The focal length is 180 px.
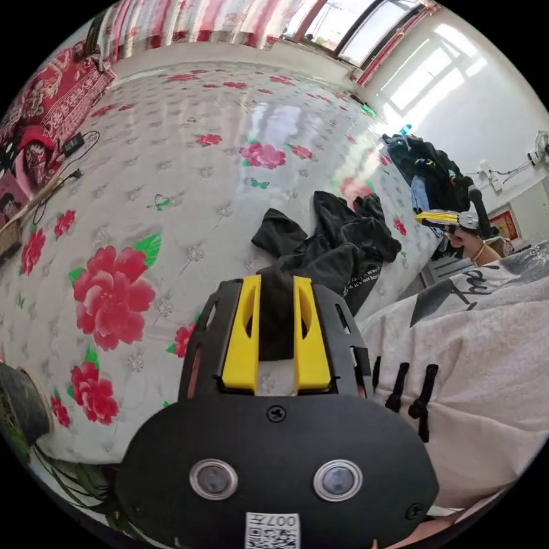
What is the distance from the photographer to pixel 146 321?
275mm

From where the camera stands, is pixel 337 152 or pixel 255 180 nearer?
pixel 255 180

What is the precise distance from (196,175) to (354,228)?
464 mm

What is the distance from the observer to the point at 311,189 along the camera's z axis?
0.506m

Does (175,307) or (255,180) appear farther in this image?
(255,180)

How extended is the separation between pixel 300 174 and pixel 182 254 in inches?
17.02

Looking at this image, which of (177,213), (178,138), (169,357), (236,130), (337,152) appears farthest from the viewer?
(337,152)

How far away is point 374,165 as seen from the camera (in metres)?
0.739

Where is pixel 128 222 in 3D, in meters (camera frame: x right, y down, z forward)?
(-0.338, -0.120, 0.312)

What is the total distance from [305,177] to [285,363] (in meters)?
0.535

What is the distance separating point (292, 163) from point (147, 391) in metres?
0.727

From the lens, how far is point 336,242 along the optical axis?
1.405 feet

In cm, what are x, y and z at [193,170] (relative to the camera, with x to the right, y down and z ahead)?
(-22.5, -28.6, 40.5)

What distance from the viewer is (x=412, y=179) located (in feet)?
2.775

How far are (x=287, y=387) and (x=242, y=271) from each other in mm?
257

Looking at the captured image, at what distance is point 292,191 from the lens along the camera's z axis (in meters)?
0.479

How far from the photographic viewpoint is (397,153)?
882 millimetres

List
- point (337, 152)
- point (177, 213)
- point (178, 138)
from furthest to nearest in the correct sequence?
point (337, 152), point (178, 138), point (177, 213)

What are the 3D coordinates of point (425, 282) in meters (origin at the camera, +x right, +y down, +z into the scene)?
(2.020, 0.107, 1.815)

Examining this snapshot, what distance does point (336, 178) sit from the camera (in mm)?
570

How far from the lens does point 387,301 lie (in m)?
0.455

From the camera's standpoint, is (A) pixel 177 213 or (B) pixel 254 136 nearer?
(A) pixel 177 213

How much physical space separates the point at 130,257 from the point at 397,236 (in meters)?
0.839
